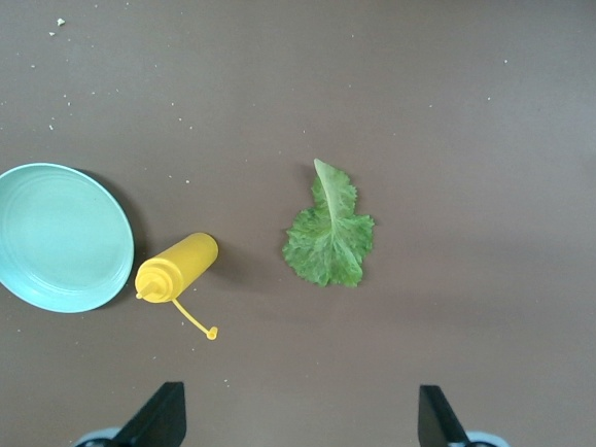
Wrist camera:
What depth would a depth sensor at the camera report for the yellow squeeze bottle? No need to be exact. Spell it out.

forty centimetres

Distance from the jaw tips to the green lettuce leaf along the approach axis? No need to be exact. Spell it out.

thirty-six centimetres

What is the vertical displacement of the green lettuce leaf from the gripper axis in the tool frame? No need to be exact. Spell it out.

up three centimetres

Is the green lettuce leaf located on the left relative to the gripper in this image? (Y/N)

N

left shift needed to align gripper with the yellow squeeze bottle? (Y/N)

Y

